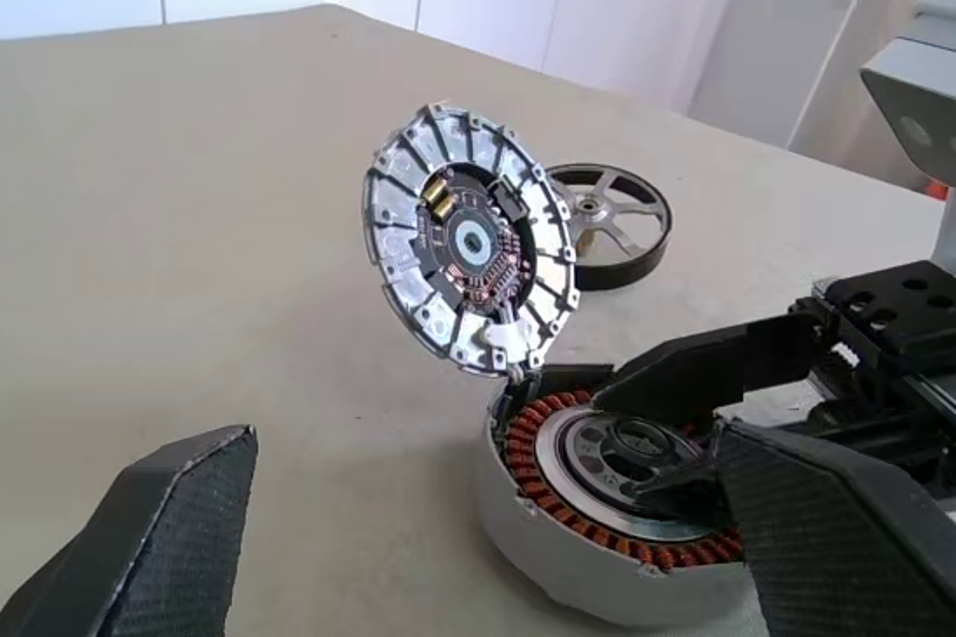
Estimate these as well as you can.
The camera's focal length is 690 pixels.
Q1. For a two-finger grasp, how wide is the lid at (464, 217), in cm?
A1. 7.9 cm.

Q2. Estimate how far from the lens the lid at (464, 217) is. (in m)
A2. 0.208 m.

